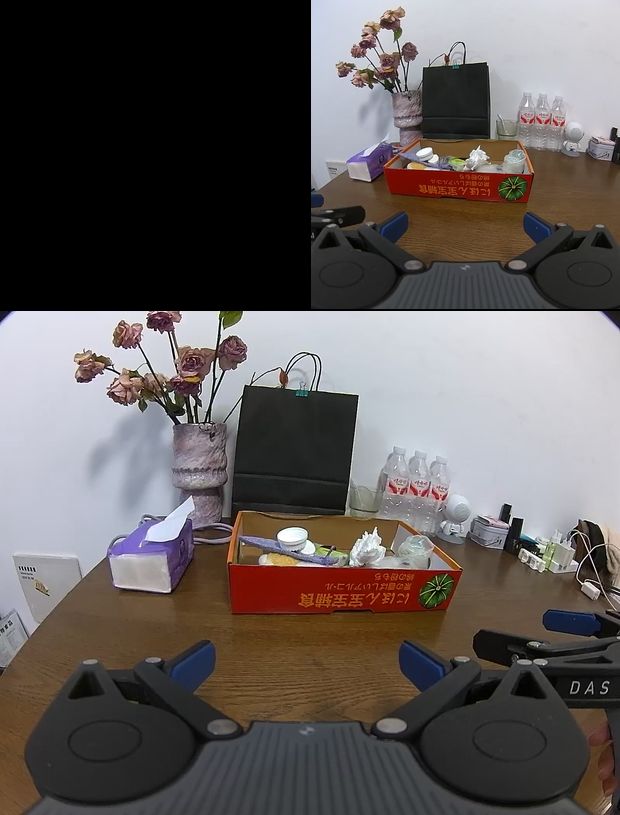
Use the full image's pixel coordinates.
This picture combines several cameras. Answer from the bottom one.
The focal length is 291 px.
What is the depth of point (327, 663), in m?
0.30
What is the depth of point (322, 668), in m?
0.30
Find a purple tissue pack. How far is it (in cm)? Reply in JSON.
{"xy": [152, 559], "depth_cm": 36.0}
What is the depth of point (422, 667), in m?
0.12
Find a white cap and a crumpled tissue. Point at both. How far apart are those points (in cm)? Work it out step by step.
White cap: pixel (292, 538), depth ≈ 39.0 cm
Crumpled tissue: pixel (366, 548), depth ≈ 42.5 cm
Offset across the image ≈ 10.8 cm
Depth offset = 42.5 − 39.0 = 3.5 cm
Straight-line distance = √(offset across the image² + depth offset²) = √(10.8² + 3.5²) = 11.4 cm
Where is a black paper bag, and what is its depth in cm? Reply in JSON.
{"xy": [293, 455], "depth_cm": 59.4}
